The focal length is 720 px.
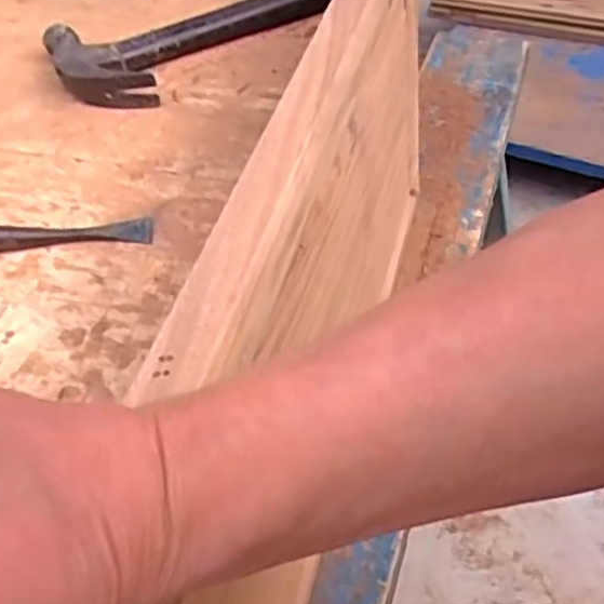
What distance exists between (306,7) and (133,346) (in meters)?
0.372

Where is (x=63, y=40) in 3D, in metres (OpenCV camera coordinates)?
(-0.203, -0.223, 0.614)

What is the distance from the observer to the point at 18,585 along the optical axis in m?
0.130

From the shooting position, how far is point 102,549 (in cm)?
14.9

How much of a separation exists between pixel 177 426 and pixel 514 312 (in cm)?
9.1

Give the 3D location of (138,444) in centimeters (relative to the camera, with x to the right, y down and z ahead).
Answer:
(-3.6, 3.2, 16.7)

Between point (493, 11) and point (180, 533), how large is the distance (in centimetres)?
170.0

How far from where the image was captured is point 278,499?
0.168m

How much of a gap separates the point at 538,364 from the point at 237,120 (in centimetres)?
42.9

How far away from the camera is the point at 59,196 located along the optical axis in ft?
1.725

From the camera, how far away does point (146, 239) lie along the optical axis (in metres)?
0.490

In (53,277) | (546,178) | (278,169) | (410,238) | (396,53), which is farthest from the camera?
(546,178)

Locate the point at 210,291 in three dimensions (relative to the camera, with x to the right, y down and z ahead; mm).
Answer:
(-41, -5, 323)

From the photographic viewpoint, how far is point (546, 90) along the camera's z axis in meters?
1.461

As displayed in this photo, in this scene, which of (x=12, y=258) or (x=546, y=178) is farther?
(x=546, y=178)

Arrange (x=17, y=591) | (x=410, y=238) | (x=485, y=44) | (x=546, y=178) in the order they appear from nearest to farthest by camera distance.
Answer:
1. (x=17, y=591)
2. (x=410, y=238)
3. (x=485, y=44)
4. (x=546, y=178)

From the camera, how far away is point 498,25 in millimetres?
1622

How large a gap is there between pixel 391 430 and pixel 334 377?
0.75 inches

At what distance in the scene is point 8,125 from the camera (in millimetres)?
587

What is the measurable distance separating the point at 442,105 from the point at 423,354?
0.801 meters

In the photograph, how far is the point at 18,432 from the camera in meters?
0.151

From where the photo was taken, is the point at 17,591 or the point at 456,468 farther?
the point at 456,468
